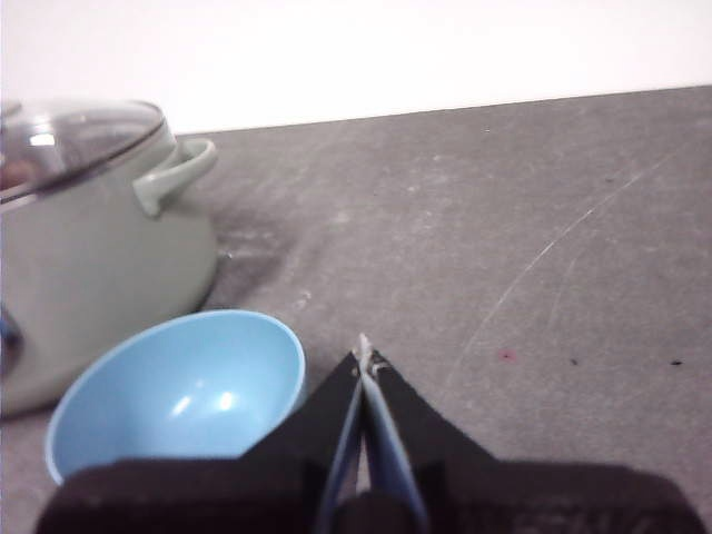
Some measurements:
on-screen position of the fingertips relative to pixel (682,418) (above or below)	above
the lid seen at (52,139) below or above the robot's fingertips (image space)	above
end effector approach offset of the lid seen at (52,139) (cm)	29
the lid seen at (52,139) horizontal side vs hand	left
